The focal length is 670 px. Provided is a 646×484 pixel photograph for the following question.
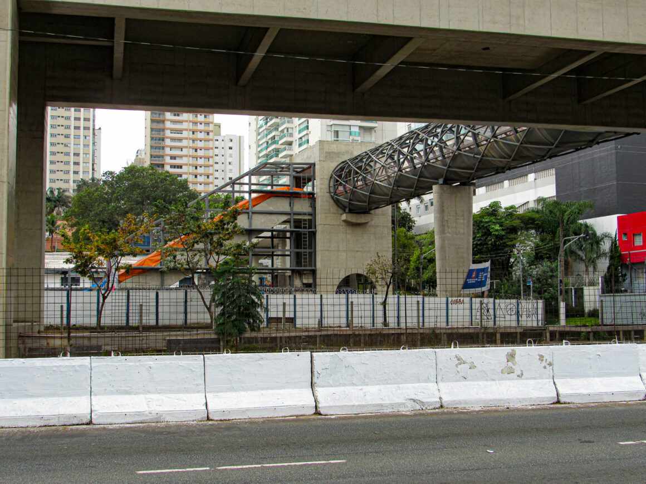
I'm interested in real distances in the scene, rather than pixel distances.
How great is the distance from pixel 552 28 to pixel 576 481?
12622 millimetres

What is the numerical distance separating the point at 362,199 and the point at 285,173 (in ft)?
23.9

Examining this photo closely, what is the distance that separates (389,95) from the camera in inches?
861

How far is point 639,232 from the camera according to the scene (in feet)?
186

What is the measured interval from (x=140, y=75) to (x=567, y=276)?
158 ft

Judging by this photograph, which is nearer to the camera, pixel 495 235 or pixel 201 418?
pixel 201 418

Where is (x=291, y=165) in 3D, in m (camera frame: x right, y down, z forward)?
(-2.40, -5.84, 50.97)

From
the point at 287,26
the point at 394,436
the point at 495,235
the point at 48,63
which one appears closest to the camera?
the point at 394,436

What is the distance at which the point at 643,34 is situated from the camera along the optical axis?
17219 millimetres

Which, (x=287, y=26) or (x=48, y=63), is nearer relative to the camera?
(x=287, y=26)

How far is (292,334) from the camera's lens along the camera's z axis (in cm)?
2569

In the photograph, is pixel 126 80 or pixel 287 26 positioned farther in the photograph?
pixel 126 80

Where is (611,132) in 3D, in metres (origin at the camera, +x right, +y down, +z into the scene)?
(10.91, -4.16, 25.28)

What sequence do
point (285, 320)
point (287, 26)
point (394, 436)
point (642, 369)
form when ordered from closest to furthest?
point (394, 436), point (642, 369), point (287, 26), point (285, 320)

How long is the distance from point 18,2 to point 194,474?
11.3 meters

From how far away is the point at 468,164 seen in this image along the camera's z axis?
3469 centimetres

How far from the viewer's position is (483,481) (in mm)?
7359

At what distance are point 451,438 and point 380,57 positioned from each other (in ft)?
40.0

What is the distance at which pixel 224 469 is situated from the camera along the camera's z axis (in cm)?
789

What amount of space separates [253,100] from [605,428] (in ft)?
47.3

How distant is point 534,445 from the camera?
9.12 m

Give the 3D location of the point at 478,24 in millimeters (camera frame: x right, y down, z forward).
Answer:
(3779, -5299, 16297)

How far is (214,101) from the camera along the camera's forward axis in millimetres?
20547
